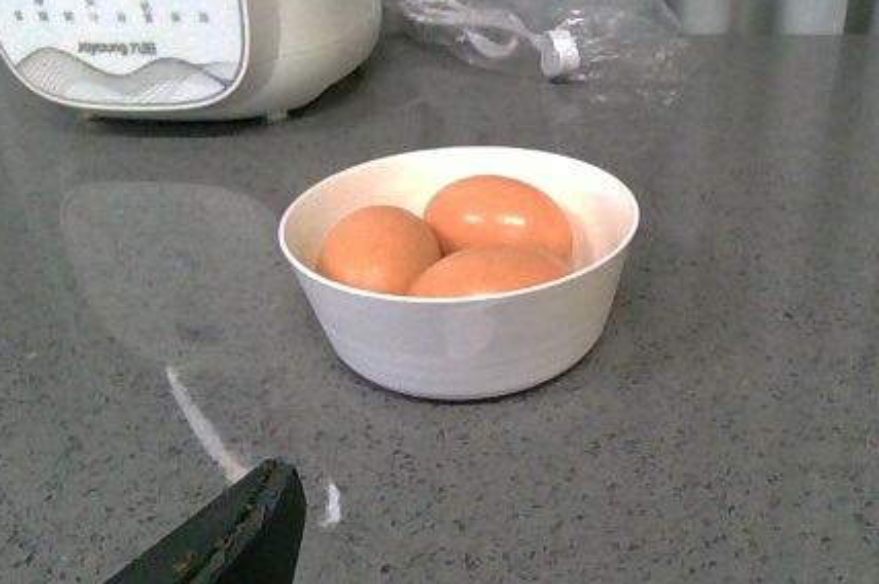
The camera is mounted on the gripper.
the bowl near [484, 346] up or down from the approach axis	Down
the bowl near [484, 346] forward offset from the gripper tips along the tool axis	122 millimetres
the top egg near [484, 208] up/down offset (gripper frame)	49 millimetres down
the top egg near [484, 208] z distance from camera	293 millimetres
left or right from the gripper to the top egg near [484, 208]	Left
